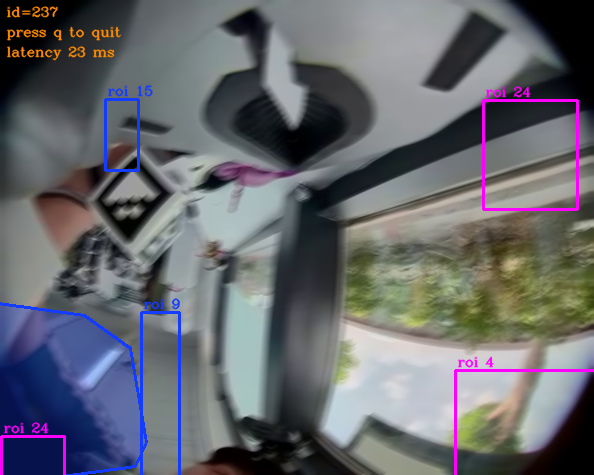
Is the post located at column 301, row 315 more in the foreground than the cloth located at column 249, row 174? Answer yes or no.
no
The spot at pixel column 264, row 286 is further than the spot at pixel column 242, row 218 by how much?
Estimated 14.5 cm.
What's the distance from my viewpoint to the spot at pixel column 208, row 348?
Looks like 182.5 cm.
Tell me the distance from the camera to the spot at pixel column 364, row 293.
About 24.1 cm from the camera.
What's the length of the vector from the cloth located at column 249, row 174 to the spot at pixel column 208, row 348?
It comes to 299.4 cm.
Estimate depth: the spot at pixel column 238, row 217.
It's about 48.7 cm away.
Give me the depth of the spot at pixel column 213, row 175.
Estimated at 17.5 cm.
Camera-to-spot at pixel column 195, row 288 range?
Its depth is about 201.0 cm.
